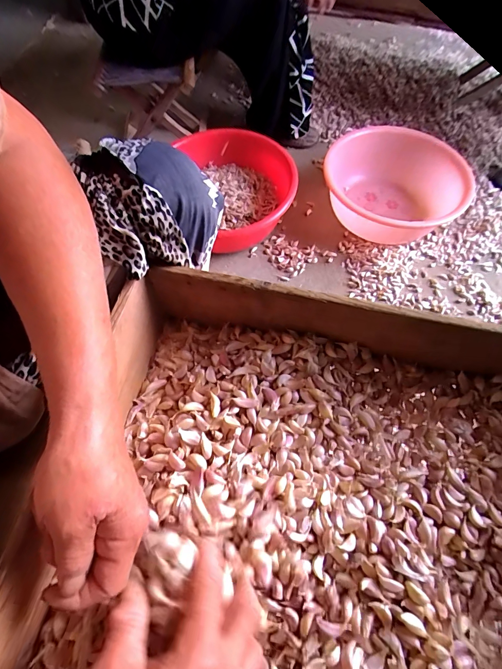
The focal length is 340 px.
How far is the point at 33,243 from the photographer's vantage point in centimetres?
25.2

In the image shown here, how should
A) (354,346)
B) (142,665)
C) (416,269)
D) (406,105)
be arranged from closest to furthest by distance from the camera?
(142,665), (354,346), (416,269), (406,105)

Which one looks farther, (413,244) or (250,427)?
(413,244)

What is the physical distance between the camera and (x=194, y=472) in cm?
32.5

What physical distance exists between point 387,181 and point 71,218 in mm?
989

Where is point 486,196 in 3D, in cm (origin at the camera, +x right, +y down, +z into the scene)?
(66.4, -38.9, 97.4)

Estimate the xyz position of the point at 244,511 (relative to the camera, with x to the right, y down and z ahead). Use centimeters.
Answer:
(-0.6, 15.7, 30.4)

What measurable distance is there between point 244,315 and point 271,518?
0.204 m

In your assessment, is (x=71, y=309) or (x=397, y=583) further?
(x=397, y=583)

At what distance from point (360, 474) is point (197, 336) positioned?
0.234 m

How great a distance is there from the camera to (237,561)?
28.0 centimetres

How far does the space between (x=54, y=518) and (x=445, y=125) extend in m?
1.389

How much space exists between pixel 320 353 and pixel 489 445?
20.1 centimetres

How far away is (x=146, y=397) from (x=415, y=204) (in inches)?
37.94

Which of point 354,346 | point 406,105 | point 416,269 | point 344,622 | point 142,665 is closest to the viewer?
point 142,665

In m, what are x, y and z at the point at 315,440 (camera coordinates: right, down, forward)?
(0.068, 0.113, 0.365)

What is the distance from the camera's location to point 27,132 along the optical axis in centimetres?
26.8

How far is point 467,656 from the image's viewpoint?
0.281 meters

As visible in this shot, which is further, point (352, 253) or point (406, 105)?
point (406, 105)

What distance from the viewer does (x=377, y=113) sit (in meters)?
1.132

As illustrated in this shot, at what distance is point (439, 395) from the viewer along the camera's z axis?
384mm

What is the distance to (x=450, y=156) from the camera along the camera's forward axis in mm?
929

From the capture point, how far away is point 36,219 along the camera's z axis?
0.824 feet
